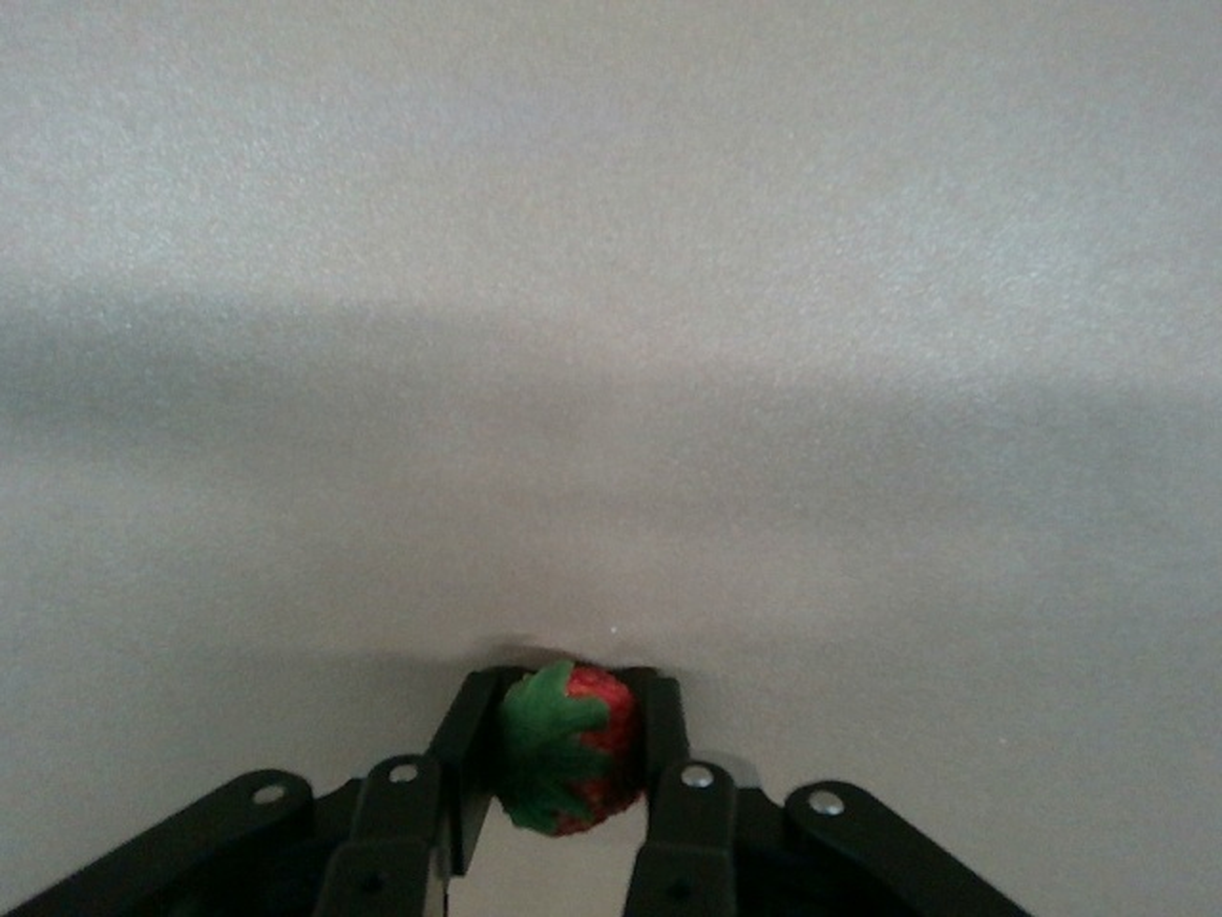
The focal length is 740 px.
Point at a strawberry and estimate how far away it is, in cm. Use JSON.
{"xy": [569, 717], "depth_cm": 13.6}
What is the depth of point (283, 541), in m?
0.15
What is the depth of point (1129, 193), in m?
0.14
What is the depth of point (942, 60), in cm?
13.7
